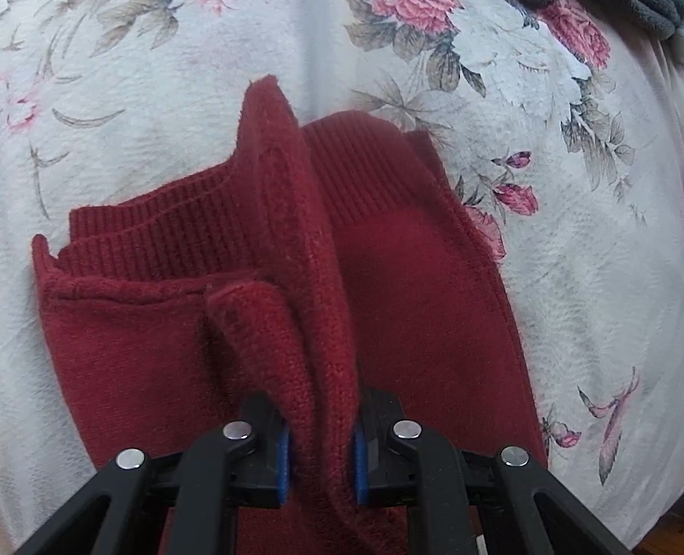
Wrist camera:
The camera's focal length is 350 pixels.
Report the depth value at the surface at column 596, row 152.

Approximately 25.3 centimeters

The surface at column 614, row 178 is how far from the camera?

Approximately 25.8 centimeters

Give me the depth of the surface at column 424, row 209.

Approximately 22.2 centimeters

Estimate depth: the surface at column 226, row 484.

Approximately 6.1 centimeters

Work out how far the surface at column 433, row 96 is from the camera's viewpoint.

Approximately 23.1 centimeters

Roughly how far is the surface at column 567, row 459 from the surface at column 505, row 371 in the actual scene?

Approximately 13.8 centimeters

